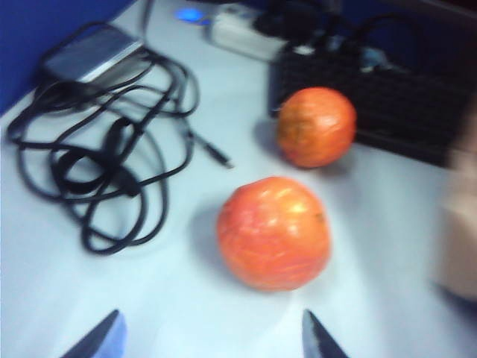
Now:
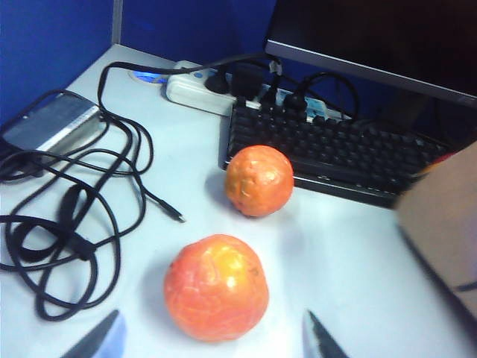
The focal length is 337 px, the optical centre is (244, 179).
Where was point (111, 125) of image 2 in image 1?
[154, 64]
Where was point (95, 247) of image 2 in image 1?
[142, 184]
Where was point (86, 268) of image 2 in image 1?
[133, 204]
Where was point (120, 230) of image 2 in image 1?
[167, 169]
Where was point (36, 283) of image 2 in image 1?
[81, 215]
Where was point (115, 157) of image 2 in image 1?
[160, 96]
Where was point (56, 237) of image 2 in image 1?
[102, 170]
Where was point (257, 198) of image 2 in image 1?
[314, 145]
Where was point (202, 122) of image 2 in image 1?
[248, 68]
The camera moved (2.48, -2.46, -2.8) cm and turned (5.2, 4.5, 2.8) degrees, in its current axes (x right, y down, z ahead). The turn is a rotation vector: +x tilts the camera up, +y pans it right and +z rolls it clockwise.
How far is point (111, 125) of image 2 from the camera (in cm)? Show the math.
In image 1: (154, 64)
Lens distortion: small
Without the rotation = (154, 64) rotated by (-5.2, -4.5, -2.8) degrees = (123, 100)
Disparity in y = 100 - 125 = -25 px
Pixels from centre = 100 - 179 = -79 px
Depth = (focal length * move down - pixels from centre * move ahead) / disparity = (337 * (-2.46) - (-79) * (-2.8)) / (-25) = (-829.02 - 221.2) / (-25) = -1050.22 / (-25) = 42.0 cm
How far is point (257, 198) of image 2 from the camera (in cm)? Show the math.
In image 1: (314, 145)
Lens distortion: small
Without the rotation = (314, 145) rotated by (-5.2, -4.5, -2.8) degrees = (286, 173)
Disparity in x = 286 - 257 = 29 px
Pixels from centre = 286 - 244 = 42 px
Depth = (focal length * move right - pixels from centre * move ahead) / disparity = (337 * 2.48 - 42 * (-2.8)) / 29 = (835.76 - (-117.6)) / 29 = 953.36 / 29 = 32.9 cm
